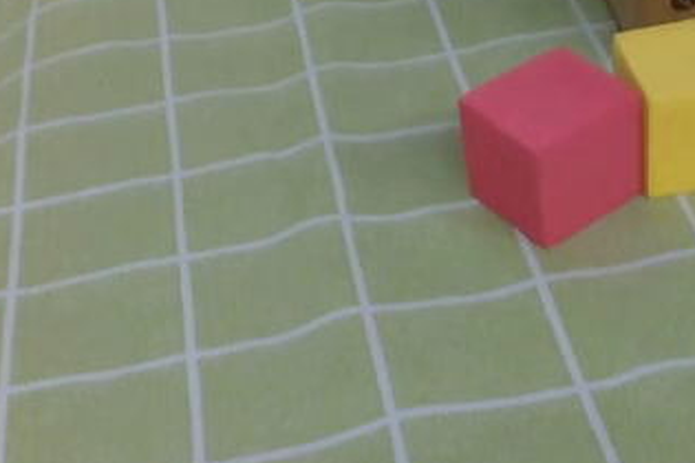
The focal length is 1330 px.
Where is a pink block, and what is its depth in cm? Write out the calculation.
Position in the image: (550, 131)
Opposite edges: (473, 189), (640, 98)
Apparent span = sqrt((640 - 473)^2 + (189 - 98)^2) = 190 px
Physical span ≈ 5.8 cm
Distance from the camera = focal length * physical span / apparent span = 1330 * 5.8 / 190 = 40.6 cm
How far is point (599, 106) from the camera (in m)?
0.379
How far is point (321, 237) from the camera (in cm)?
40.5
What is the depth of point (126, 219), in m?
0.420
